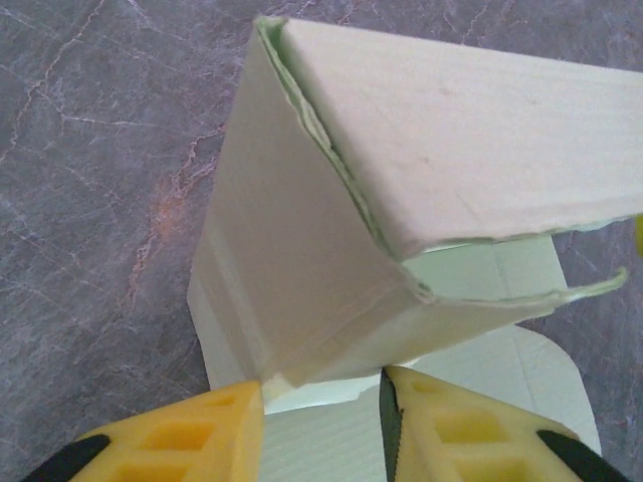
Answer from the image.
how about the spot at pixel <582, 379>, is it farther than 40 cm from the camera
True or false?
=> False
how about the spot at pixel <518, 28>, is it farther than 10 cm from the camera
True or false?
=> True
how about the spot at pixel <81, 321>, is it farther than 20 cm from the camera
True or false?
=> False
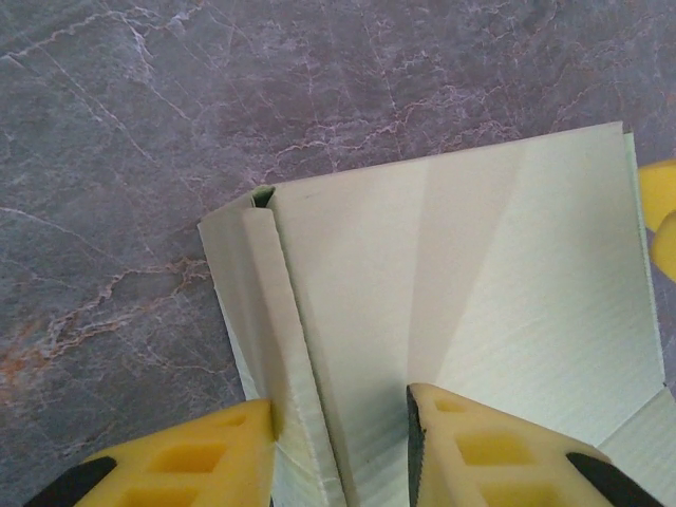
how about the spot at pixel <455, 94>, is it farther than 9 cm from the camera
True or false?
=> True
how about the spot at pixel <350, 47>, is it farther than 9.2 cm from the camera
True or false?
=> True
how about the spot at pixel <206, 395>, is it farther than 5.1 cm from the camera
True or false?
=> True
